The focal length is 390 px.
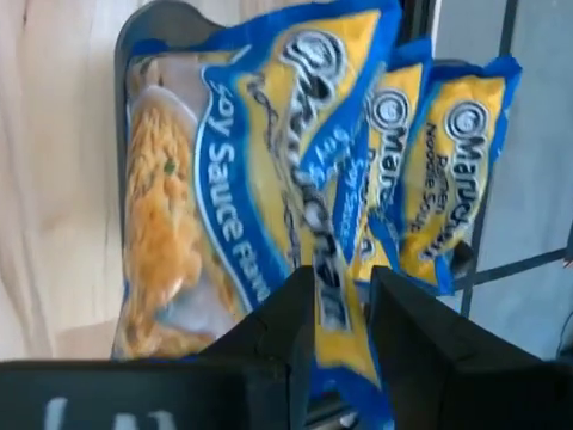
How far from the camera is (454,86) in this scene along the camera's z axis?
0.669ft

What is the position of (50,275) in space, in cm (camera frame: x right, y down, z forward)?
(-12.8, 3.3, 21.6)

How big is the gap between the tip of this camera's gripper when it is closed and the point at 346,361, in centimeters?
2.6

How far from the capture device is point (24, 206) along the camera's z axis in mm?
203

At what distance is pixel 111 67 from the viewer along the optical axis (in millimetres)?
206

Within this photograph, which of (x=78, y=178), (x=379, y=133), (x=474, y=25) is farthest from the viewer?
(x=474, y=25)

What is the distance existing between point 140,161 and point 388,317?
0.10 metres

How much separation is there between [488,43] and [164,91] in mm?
1660

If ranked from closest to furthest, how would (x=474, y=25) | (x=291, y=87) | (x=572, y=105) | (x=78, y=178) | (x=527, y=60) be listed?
1. (x=291, y=87)
2. (x=78, y=178)
3. (x=474, y=25)
4. (x=527, y=60)
5. (x=572, y=105)

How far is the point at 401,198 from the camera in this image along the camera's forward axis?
0.733ft

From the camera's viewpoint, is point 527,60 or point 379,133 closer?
point 379,133

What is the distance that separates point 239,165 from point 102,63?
129mm

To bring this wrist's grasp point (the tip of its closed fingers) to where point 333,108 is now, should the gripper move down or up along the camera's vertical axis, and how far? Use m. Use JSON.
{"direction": "up", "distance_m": 0.052}

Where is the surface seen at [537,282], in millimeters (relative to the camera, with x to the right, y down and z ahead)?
(1406, 377, 2086)

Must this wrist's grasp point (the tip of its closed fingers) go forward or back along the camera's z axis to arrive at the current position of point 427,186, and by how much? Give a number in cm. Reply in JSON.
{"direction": "forward", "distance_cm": 10.6}

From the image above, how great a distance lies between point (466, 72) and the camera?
20.8 cm

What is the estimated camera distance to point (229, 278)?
0.12m

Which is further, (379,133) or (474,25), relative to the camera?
(474,25)

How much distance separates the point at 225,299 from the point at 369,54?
3.53 inches

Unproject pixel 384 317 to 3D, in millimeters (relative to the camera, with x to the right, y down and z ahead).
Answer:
(23, 24, 89)

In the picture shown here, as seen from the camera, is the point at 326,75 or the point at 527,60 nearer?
the point at 326,75

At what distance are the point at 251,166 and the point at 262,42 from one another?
0.134 ft

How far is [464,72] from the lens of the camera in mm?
208

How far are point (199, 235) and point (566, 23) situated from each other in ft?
7.01

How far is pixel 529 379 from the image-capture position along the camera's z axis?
0.130ft

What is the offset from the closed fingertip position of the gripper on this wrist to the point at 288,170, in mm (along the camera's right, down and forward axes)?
(-15, -33, 8)

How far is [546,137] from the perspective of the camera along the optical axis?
1776mm
